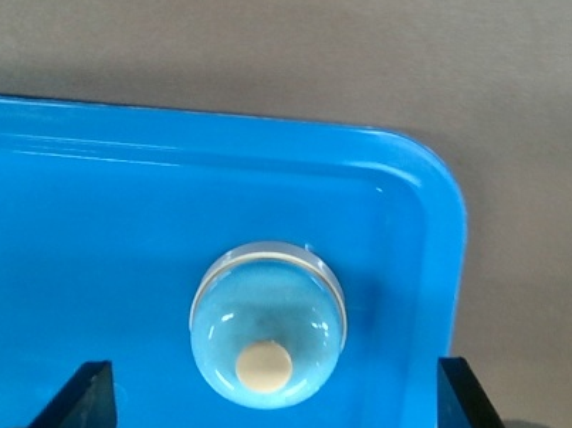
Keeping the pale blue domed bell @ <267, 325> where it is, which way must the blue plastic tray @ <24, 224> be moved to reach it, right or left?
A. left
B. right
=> B. right
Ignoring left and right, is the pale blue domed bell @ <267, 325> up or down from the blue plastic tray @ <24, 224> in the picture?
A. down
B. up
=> A. down
